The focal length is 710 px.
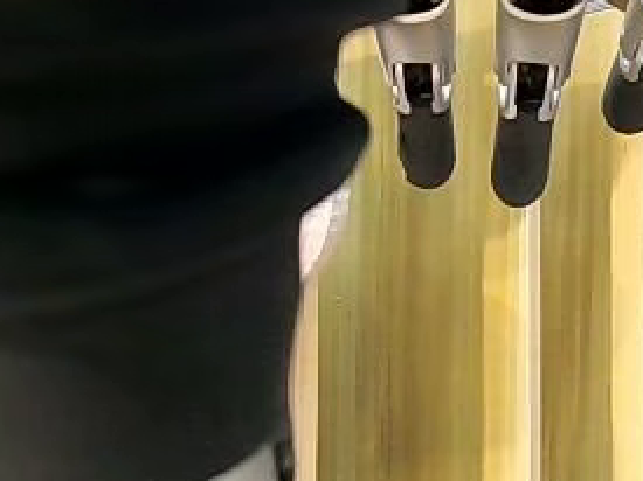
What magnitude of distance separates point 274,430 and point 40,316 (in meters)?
0.024

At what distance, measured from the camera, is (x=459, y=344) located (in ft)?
1.390

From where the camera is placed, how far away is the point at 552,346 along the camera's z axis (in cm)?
53.1

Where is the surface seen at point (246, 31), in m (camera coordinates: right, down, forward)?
(-0.005, -0.014, 0.048)

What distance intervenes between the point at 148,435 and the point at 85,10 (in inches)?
1.24

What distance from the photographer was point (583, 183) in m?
0.517

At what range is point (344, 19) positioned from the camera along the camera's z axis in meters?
0.054

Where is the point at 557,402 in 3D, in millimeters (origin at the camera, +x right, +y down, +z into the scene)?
(186, 130, 540)

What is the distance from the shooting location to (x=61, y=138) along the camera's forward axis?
4.8cm

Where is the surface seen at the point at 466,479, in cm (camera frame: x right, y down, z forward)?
(8.8, 14.5, 42.3)

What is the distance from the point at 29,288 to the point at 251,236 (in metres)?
0.015

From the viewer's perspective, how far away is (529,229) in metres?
0.390

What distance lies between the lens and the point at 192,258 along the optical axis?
55 millimetres

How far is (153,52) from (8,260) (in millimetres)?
16

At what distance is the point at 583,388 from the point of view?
533 millimetres

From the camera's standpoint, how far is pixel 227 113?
0.052 m
